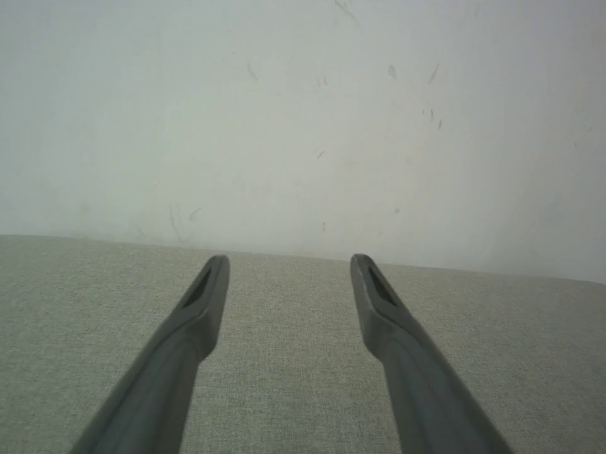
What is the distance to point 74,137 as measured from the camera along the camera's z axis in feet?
1.510

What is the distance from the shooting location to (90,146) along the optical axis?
46.9cm

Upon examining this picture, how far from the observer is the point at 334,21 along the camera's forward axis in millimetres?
408

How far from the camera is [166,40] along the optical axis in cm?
40.5

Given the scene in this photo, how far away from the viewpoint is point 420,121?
1.584 ft

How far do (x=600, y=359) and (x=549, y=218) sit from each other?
37.8cm

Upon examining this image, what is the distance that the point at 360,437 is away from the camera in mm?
206

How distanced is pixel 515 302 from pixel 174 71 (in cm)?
54.1

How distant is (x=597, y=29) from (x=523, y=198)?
0.282m

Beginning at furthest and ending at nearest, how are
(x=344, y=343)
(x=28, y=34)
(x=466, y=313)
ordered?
(x=28, y=34) → (x=466, y=313) → (x=344, y=343)

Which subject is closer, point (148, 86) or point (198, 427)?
point (198, 427)

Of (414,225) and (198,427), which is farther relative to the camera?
(414,225)

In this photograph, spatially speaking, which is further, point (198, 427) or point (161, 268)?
point (161, 268)

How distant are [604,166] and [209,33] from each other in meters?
0.712

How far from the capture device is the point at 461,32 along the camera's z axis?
424 millimetres

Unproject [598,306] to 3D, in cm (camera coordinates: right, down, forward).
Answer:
(38.5, 10.3, 39.3)

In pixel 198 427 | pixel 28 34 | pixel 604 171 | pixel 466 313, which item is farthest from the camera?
pixel 604 171

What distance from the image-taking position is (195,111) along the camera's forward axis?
1.488ft

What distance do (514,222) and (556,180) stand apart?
0.102 m

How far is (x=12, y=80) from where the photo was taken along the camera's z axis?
1.358ft

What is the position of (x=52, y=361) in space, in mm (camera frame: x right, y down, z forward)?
(-181, 98, 218)

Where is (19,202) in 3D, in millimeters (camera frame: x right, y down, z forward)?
(-483, -41, 506)

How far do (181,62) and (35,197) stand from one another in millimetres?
344
